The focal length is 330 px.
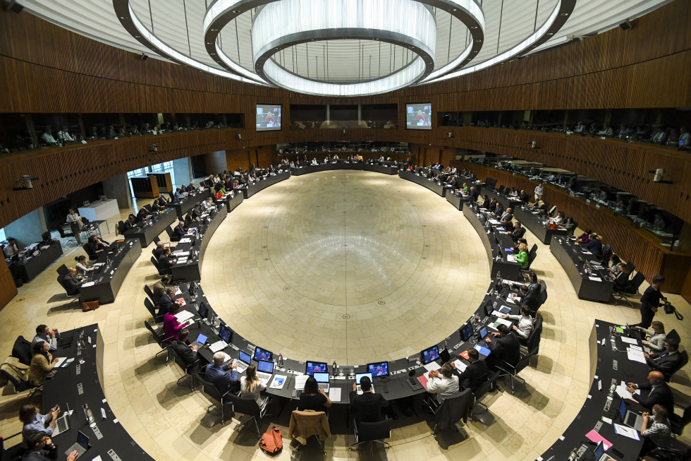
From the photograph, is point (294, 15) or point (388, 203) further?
point (388, 203)

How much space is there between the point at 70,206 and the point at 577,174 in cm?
2109

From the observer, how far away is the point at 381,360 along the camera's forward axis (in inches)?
267

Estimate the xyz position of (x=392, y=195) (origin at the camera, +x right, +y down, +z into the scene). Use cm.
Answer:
(259, -191, 1830)

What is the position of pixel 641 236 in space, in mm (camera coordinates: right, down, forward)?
(8182, 156, 9156)

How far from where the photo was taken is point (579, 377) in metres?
6.00

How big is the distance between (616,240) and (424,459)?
981 centimetres

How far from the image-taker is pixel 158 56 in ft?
48.3

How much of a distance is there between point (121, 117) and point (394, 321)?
1558cm

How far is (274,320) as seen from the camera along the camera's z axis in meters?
8.05

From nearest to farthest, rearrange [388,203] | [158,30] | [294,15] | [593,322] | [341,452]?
[341,452]
[294,15]
[593,322]
[158,30]
[388,203]

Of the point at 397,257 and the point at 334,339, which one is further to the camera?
the point at 397,257

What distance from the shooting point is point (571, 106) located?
12.4m

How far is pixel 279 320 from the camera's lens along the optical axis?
317 inches

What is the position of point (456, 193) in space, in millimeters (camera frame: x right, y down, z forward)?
(5502, -1817, 16438)

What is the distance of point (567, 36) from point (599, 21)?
1.67m

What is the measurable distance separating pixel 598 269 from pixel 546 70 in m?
9.19

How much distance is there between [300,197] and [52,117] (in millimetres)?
10485

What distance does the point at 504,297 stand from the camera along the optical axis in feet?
24.1

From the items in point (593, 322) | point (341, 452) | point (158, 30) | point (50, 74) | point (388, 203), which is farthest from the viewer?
point (388, 203)

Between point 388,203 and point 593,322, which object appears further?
point 388,203

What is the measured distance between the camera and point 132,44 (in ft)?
41.8

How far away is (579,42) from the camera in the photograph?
38.3 feet
